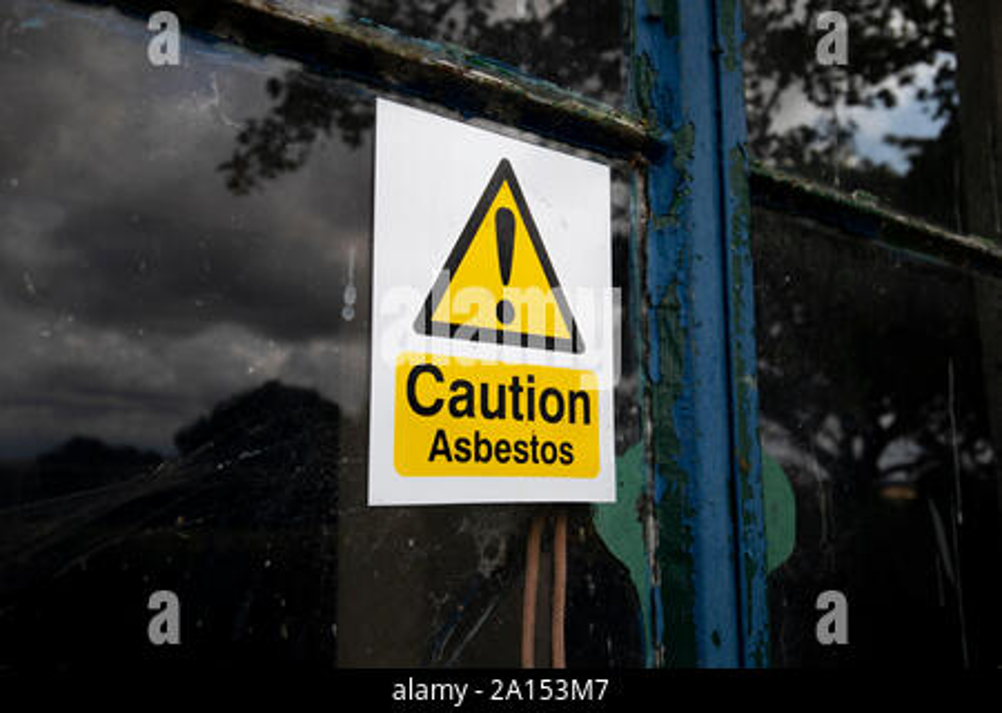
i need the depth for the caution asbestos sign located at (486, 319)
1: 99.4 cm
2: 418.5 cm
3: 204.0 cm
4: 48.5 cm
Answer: 4
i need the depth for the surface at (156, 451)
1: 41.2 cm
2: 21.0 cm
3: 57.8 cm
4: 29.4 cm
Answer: 1
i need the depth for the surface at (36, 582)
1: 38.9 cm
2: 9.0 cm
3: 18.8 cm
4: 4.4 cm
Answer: 1
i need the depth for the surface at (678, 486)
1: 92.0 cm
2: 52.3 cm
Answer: 2
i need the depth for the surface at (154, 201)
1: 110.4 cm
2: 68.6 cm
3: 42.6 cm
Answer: 3
